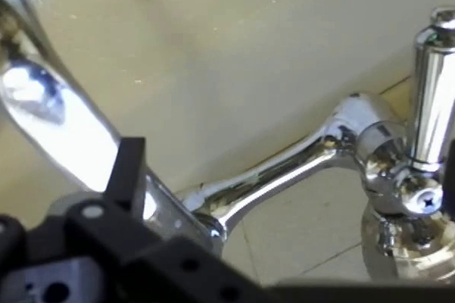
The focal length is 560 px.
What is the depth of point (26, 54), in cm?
17.8
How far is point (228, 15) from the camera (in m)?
0.555
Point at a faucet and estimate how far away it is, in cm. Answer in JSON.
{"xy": [416, 248], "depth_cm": 29.4}
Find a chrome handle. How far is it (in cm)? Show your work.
Position in the image: (444, 42)
Endpoints: (415, 168), (452, 6)
Size in the image = √((452 - 415)² + (168 - 6)²) = 166 px
Physical size ≈ 6.3 cm
Depth = focal length · physical size / size in the image = 560 · 6.3 / 166 = 21.3 cm
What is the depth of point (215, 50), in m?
0.565
